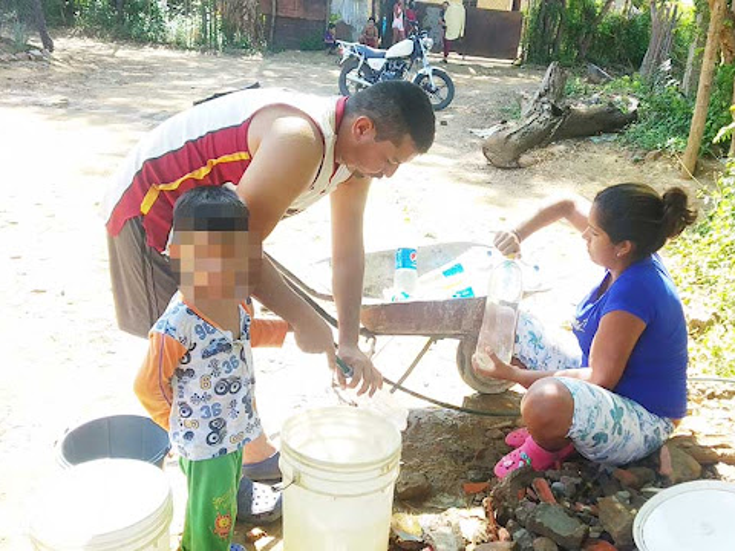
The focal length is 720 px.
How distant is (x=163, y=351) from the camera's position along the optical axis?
1.95m

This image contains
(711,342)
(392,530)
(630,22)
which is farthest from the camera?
(630,22)

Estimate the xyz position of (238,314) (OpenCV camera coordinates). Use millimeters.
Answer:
(-375, 114, 2114)

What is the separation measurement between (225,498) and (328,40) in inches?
636

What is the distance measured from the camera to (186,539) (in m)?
2.22

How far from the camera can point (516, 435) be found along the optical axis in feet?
10.1

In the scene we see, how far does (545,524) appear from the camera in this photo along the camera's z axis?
229 centimetres

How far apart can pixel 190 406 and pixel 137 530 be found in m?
0.46

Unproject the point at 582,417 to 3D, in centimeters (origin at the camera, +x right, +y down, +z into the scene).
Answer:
(74, 48, 244)

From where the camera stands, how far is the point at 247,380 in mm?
2179

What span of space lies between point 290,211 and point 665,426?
159 cm

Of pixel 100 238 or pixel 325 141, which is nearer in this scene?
pixel 325 141

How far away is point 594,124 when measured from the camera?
887 centimetres

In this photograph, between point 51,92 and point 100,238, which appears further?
point 51,92

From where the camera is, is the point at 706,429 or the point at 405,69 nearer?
the point at 706,429

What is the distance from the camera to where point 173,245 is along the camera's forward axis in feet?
6.59

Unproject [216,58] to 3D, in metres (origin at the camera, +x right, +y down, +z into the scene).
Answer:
(-3.11, -4.48, 15.05)

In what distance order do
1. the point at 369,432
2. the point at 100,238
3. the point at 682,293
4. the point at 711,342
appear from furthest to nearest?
the point at 100,238, the point at 682,293, the point at 711,342, the point at 369,432

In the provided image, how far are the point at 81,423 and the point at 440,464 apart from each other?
145cm

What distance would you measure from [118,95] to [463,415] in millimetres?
8934

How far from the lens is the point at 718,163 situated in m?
7.51

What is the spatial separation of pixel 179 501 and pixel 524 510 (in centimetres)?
132

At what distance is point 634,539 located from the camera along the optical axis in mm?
2155
